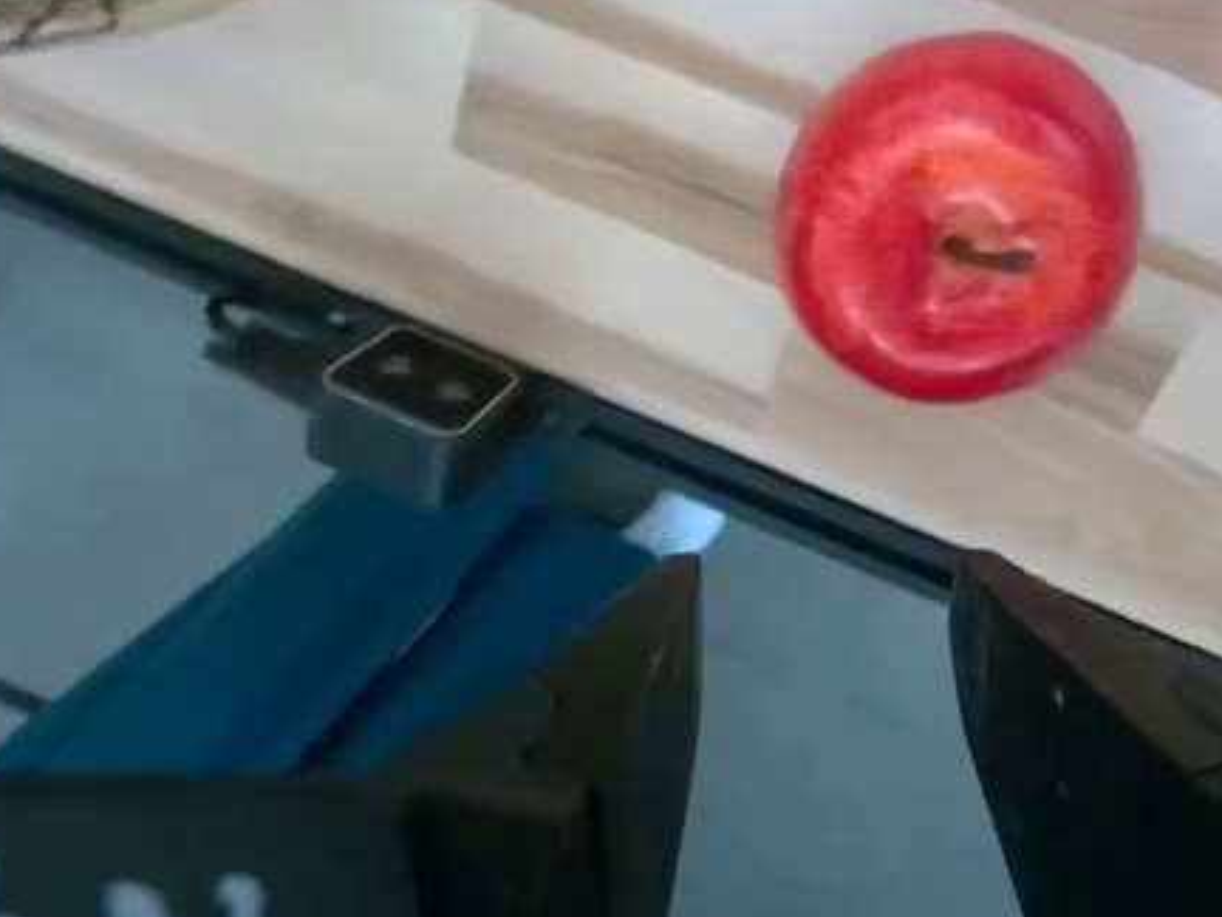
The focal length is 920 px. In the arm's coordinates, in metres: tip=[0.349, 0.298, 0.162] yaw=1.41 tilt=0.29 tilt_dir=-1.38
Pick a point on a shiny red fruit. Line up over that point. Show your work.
Shiny red fruit: at (960, 213)
Spot straight below the gripper: (912, 336)
Offset right in the picture ≈ 0.007 m
Offset up in the picture ≈ 0.024 m
Picture right, in the arm's axes = (cos(yaw), sin(yaw)) = (cos(1.41), sin(1.41)) = (0.160, 0.987)
Picture up, in the arm's axes = (-sin(yaw), cos(yaw)) = (-0.987, 0.160)
Move = offset right * picture right + offset up * picture up = 0.007 * (0.160, 0.987) + 0.024 * (-0.987, 0.160) = (-0.023, 0.011) m
Goal = tip + move = (0.349, 0.298) + (-0.023, 0.011) = (0.326, 0.309) m
Distance to move = sqrt((-0.023)^2 + 0.011^2) = 0.025 m
Already lined up (within 0.02 m)? 0.025 >= 0.02, so no
